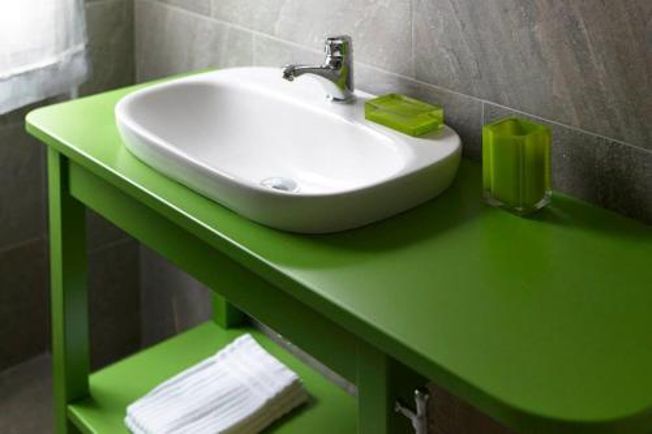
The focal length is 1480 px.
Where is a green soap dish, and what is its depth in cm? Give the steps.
Pixel: (404, 114)
Endpoints: (365, 107), (442, 121)
Span in the image = sqrt((442 - 365)^2 + (121 - 107)^2) = 78 px
Actual span ≈ 9.4 cm
Distance from the camera = focal length * actual span / span in the image = 1480 * 9.4 / 78 = 178.4 cm
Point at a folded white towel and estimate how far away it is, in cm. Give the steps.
Pixel: (221, 395)
Endpoints: (125, 419), (297, 377)
Span in the image = sqrt((297 - 125)^2 + (419 - 377)^2) = 177 px
Actual span ≈ 23.9 cm
Distance from the camera = focal length * actual span / span in the image = 1480 * 23.9 / 177 = 199.8 cm
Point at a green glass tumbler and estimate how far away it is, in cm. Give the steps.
Pixel: (517, 164)
Endpoints: (511, 117), (520, 214)
Span in the image = sqrt((520 - 511)^2 + (214 - 117)^2) = 97 px
Actual span ≈ 10.8 cm
Distance from the camera = focal length * actual span / span in the image = 1480 * 10.8 / 97 = 164.8 cm
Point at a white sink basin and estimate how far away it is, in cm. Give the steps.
Pixel: (283, 149)
Endpoints: (116, 115), (447, 185)
Span in the image = sqrt((447 - 116)^2 + (185 - 115)^2) = 338 px
Actual span ≈ 41.6 cm
Distance from the camera = focal length * actual span / span in the image = 1480 * 41.6 / 338 = 182.2 cm
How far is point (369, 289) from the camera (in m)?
1.521
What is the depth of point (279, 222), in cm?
161.0
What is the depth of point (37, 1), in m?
2.070
